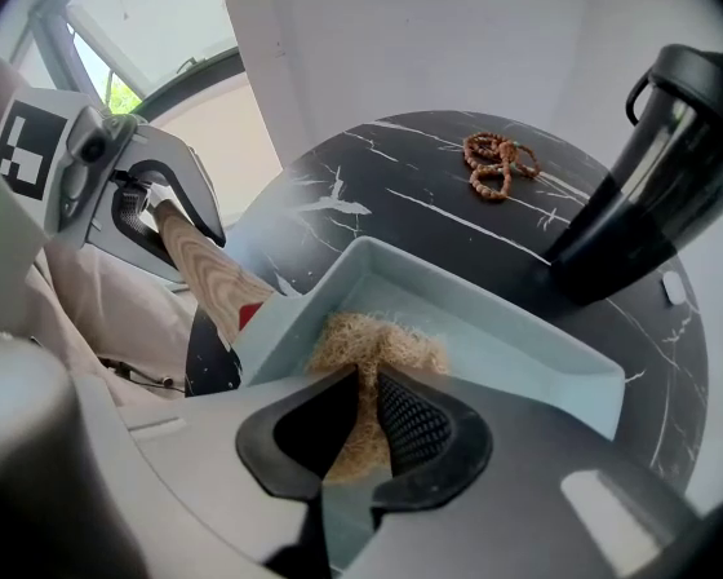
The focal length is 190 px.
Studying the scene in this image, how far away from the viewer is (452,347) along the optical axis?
0.387 ft

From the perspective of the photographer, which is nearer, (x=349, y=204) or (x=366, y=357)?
(x=366, y=357)

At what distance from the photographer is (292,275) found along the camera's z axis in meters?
0.157

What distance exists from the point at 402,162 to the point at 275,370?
0.251 metres

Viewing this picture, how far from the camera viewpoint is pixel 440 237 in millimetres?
158

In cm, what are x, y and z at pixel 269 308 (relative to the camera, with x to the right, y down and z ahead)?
(-5.2, 1.1, 10.4)

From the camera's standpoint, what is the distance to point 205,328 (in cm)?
14.4

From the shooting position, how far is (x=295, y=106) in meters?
0.382

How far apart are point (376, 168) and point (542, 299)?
0.219 m

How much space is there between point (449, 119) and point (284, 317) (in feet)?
1.379

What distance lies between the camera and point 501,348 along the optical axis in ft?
0.367

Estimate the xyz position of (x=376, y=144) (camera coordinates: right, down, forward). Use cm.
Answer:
(2.1, -20.7, 23.5)

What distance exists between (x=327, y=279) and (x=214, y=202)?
0.361 ft

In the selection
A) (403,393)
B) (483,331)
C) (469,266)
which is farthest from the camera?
(469,266)

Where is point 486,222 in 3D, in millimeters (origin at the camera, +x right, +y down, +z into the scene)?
(119, -62, 159)

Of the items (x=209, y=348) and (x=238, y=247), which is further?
(x=238, y=247)

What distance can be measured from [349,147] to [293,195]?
118 mm

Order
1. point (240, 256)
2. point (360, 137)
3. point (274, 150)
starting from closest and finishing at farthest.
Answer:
point (240, 256) < point (360, 137) < point (274, 150)

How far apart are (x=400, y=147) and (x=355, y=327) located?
0.247 meters

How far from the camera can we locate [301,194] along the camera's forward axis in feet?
0.657

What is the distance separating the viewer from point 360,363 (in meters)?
0.118

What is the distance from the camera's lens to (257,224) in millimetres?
189

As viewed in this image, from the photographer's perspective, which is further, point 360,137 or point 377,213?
point 360,137
